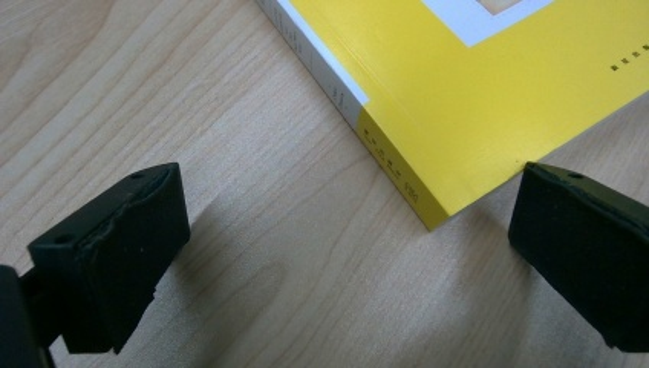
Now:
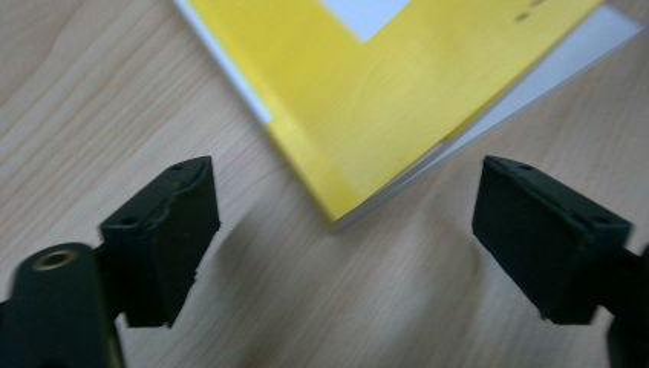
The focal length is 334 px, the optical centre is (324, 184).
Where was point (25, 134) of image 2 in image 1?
[84, 108]
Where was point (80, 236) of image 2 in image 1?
hidden
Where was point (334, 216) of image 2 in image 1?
[447, 213]
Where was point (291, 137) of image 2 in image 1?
[391, 122]
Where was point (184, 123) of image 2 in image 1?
[258, 103]
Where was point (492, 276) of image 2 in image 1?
hidden
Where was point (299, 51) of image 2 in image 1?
[393, 28]
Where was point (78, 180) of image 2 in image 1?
[145, 160]
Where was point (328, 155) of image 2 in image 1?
[434, 144]
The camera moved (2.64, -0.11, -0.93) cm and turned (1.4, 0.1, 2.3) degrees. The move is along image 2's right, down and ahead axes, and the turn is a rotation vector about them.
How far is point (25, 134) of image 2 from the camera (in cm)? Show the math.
In image 1: (84, 108)
Lens distortion: small
With the camera's turn undone = (84, 108) rotated by (-1.4, -0.1, -2.3) degrees = (82, 126)
Parallax in x = 82 - 25 = 57 px
Pixels from centre = 82 - 324 = -242 px
Depth = (focal length · move right - pixels from centre · move ahead) / parallax = (334 · 2.64 - (-242) · (-0.93)) / 57 = (881.76 - 225.06) / 57 = 656.7 / 57 = 11.5 cm
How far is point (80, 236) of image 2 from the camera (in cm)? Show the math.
In image 1: hidden, so can't triangulate
Estimated depth ≈ 10.6 cm
